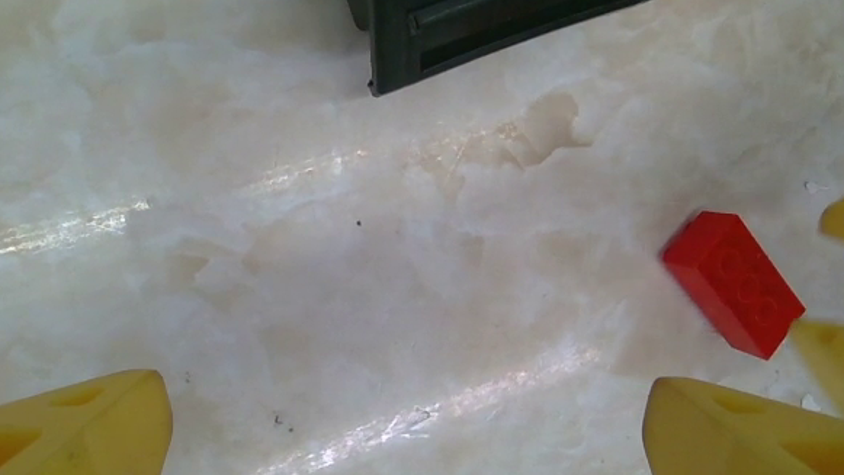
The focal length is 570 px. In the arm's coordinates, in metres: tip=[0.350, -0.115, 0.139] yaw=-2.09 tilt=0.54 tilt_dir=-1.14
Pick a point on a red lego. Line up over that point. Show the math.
Red lego: pixel (732, 282)
Spot straight below the gripper: (294, 280)
Error right in the picture ≈ 0.185 m
Error up in the picture ≈ -0.006 m
Picture right, in the arm's axes = (cos(yaw), sin(yaw)) = (cos(-2.09), sin(-2.09)) = (-0.496, -0.868)
Picture up, in the arm's axes = (-sin(yaw), cos(yaw)) = (0.868, -0.496)
Move = error right × picture right + error up × picture up = 0.185 × (-0.496, -0.868) + (-0.006) × (0.868, -0.496) = (-0.097, -0.158) m
Target = tip + move = (0.350, -0.115) + (-0.097, -0.158) = (0.253, -0.273) m
Length of the move = √((-0.097)² + (-0.158)²) = 0.185 m
Already lined up (within 0.02 m)? 0.185 ≥ 0.02, so no
